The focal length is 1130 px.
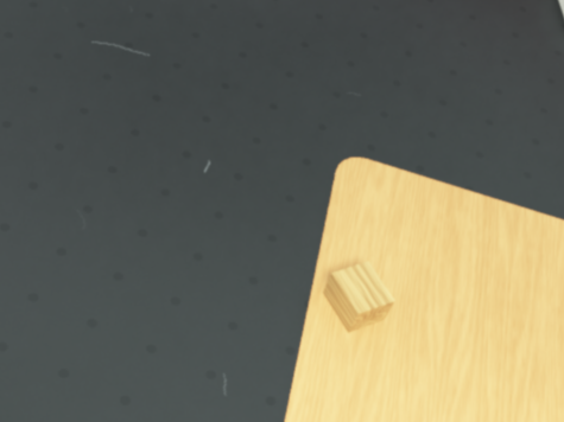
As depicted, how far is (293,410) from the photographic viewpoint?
1.870ft

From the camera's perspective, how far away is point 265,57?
72.9 centimetres

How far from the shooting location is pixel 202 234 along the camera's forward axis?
2.054ft

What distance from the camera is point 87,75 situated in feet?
2.231

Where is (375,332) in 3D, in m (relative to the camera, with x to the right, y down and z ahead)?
(0.051, 0.066, 0.613)

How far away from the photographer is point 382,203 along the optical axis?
67.4 cm

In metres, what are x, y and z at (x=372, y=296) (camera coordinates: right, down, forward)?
(0.048, 0.046, 0.604)

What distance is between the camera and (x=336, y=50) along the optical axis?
750mm

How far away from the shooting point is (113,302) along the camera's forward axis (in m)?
0.584

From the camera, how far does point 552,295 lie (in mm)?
661

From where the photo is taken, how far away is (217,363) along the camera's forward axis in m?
0.577
